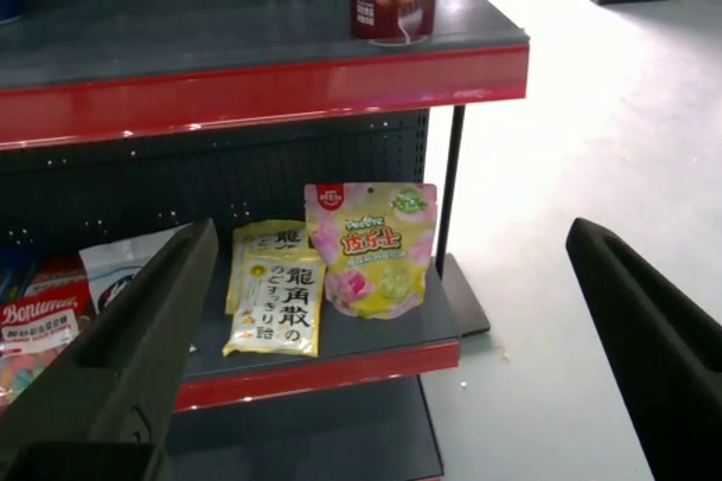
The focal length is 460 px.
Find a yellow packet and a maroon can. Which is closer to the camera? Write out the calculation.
Yellow packet: pixel (283, 273), depth ≈ 73.2 cm
Maroon can: pixel (391, 21), depth ≈ 33.2 cm
Compare the depths: 33.2 < 73.2
Answer: maroon can
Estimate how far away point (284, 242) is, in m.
0.778
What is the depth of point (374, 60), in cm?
33.8
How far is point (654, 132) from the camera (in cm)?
186.3
